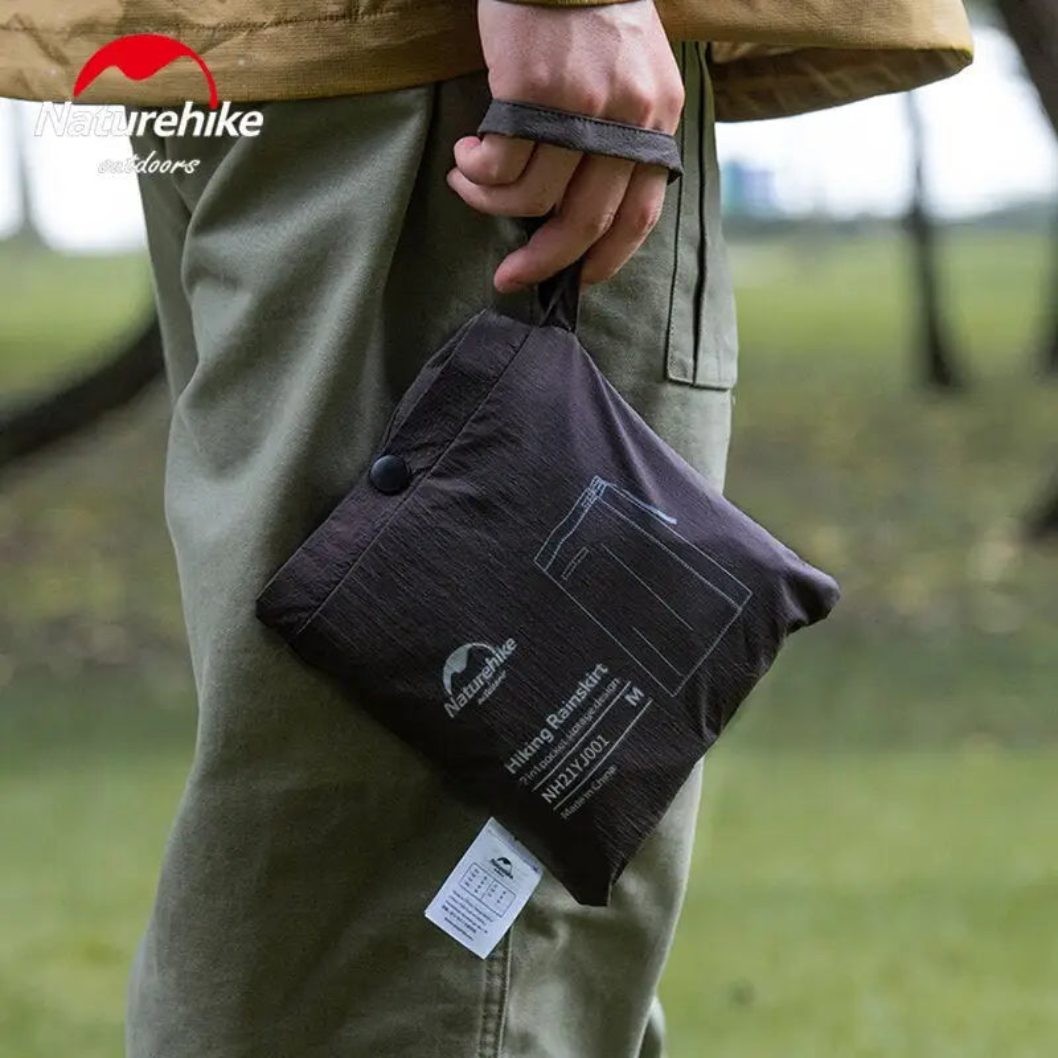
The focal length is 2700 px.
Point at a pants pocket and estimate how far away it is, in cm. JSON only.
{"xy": [698, 245], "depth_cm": 125.3}
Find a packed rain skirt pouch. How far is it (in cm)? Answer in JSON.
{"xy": [542, 594], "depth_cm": 117.1}
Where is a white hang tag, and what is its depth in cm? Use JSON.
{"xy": [486, 890], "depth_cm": 120.1}
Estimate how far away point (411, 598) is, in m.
1.166
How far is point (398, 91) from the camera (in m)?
1.179
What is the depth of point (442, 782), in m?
1.203
